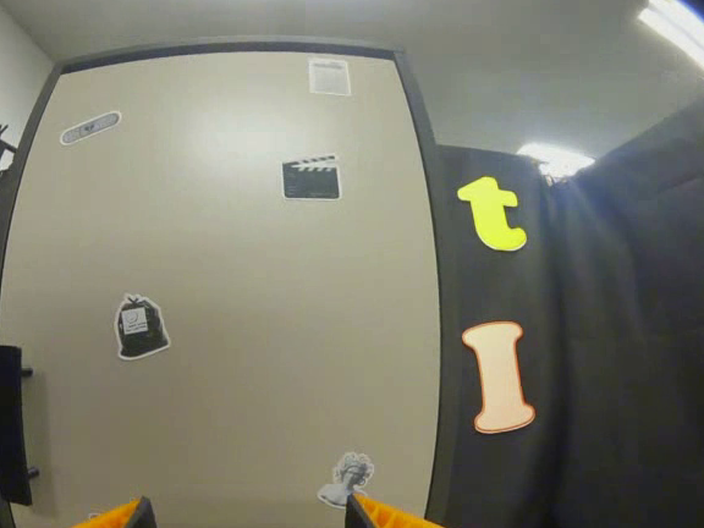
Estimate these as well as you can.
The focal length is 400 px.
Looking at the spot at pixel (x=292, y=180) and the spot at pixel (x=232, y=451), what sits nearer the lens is the spot at pixel (x=232, y=451).
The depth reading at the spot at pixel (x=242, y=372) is 26 centimeters.
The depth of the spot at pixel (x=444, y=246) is 31 centimeters.
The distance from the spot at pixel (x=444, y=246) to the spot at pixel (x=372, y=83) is 20 centimeters.
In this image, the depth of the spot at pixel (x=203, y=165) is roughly 30 centimeters.
